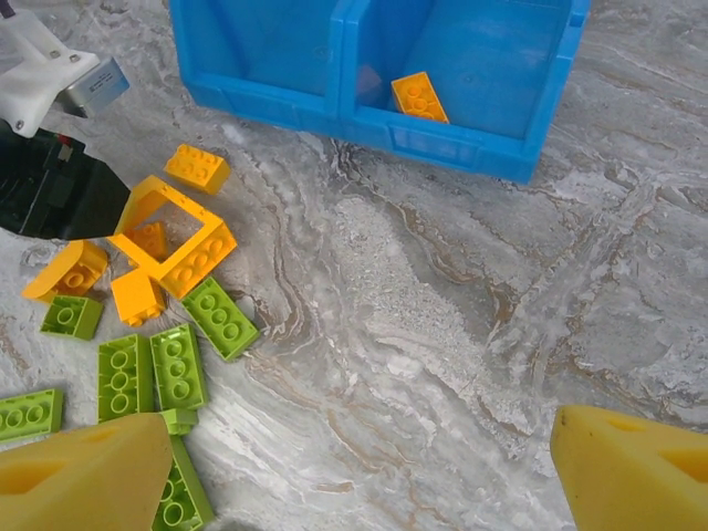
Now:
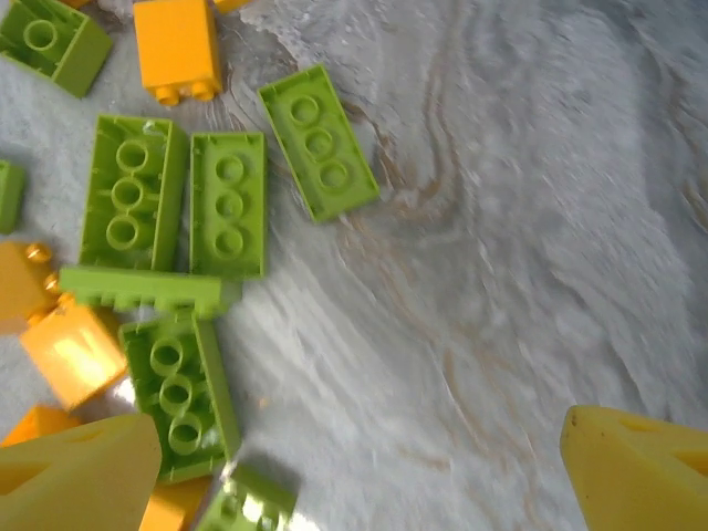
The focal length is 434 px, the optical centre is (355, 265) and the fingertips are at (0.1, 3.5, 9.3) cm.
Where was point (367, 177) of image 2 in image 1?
[248, 324]
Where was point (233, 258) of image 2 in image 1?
[185, 397]
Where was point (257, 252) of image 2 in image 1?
[197, 389]
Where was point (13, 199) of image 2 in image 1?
[58, 410]
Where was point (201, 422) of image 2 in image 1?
[183, 507]
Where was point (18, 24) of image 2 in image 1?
[53, 314]
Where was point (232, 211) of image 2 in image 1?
[180, 371]
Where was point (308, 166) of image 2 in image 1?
[216, 331]
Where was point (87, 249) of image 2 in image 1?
[101, 420]
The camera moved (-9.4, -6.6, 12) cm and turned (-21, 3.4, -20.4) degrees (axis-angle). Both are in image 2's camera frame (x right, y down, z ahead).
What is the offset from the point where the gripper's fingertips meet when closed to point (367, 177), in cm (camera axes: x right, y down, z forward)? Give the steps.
In image 1: (248, 324)
Lens distortion: small
Without the rotation = (248, 324) rotated by (21, -3.4, 20.4) degrees = (231, 117)
Parallax in x = 231 - 367 = -136 px
Pixels from centre = 231 - 355 = -124 px
Depth = (focal length * move right - pixels from centre * move ahead) / parallax = (434 * (-9.4) - (-124) * 12) / (-136) = (-4079.6 - (-1488)) / (-136) = -2591.6 / (-136) = 19.1 cm
Right of the camera = (x - centre x) * depth / focal length = (367 - 355) * 19.1 / 434 = 0.5 cm
Down from the camera = (y - centre y) * depth / focal length = (177 - 265) * 19.1 / 434 = -3.9 cm
From the fingertips = (right, down, depth) - fingertips = (0.5, -3.9, 19.1) - (0.1, 3.5, 9.3) = (0.4, -7.4, 9.8) cm
Between the fingers? no
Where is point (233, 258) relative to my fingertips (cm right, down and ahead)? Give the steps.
In image 1: (185, 397)
Lens distortion: small
Without the rotation = (185, 397) rotated by (21, -3.4, 20.4) degrees = (150, 166)
Parallax in y = 166 - 258 = -92 px
Pixels from centre = 166 - 265 = -99 px
Depth = (focal length * move down - pixels from centre * move ahead) / parallax = (434 * (-6.6) - (-99) * 12) / (-92) = (-2864.4 - (-1188)) / (-92) = -1676.4 / (-92) = 18.2 cm
Right of the camera = (x - centre x) * depth / focal length = (233 - 355) * 18.2 / 434 = -5.1 cm
Down from the camera = (y - centre y) * depth / focal length = (258 - 265) * 18.2 / 434 = -0.3 cm
From the fingertips = (right, down, depth) - fingertips = (-5.1, -0.3, 18.2) - (0.1, 3.5, 9.3) = (-5.2, -3.8, 8.9) cm
Between the fingers? no
